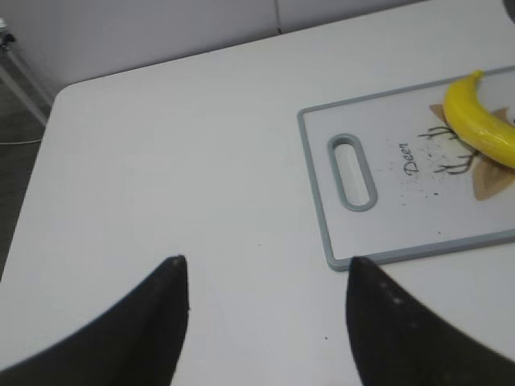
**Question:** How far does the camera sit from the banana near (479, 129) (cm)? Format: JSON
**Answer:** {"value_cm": 41.3}

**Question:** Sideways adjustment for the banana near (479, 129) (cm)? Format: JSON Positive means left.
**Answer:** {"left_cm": -22.4}

